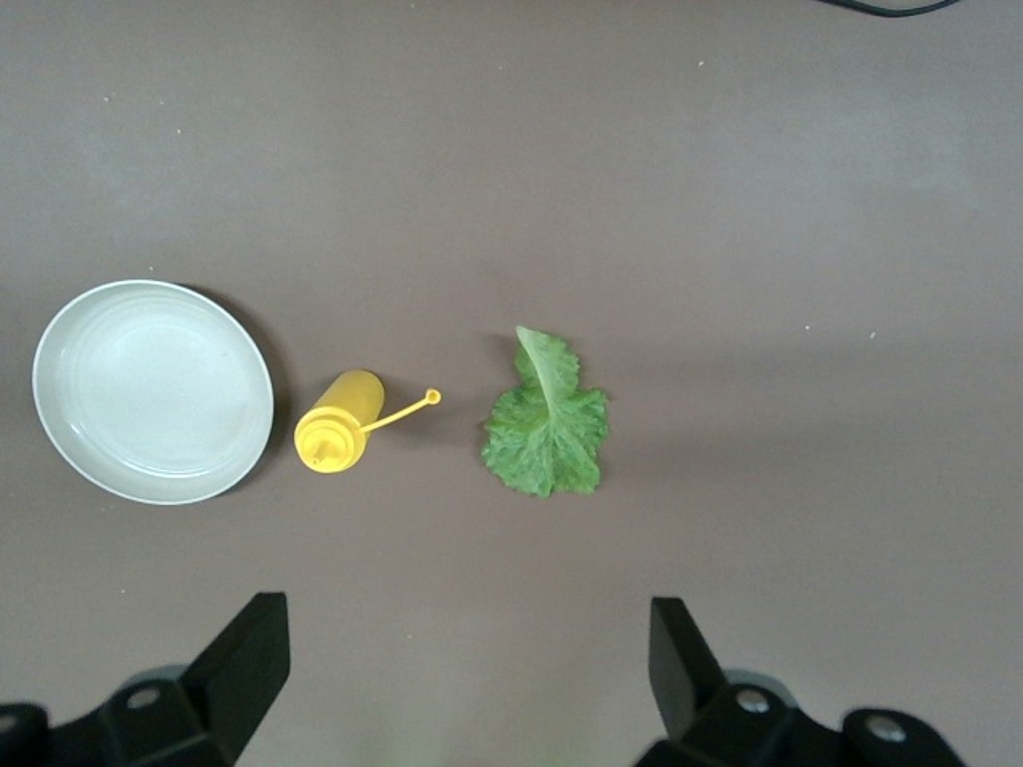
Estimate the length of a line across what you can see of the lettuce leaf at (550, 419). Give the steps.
Actual span ~ 13.9 cm
Endpoints: (530, 492), (571, 350)
Apparent span = sqrt((571 - 530)**2 + (492 - 350)**2) = 148 px
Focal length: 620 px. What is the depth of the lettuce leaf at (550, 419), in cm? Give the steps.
Distance from the camera = focal length * actual span / apparent span = 620 * 13.9 / 148 = 58.2 cm
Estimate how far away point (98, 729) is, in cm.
9.9
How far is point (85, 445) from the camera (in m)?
0.538
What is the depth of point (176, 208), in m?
0.512
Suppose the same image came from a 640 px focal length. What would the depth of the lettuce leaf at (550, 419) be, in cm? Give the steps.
Distance from the camera = focal length * actual span / apparent span = 640 * 13.9 / 148 = 60.1 cm
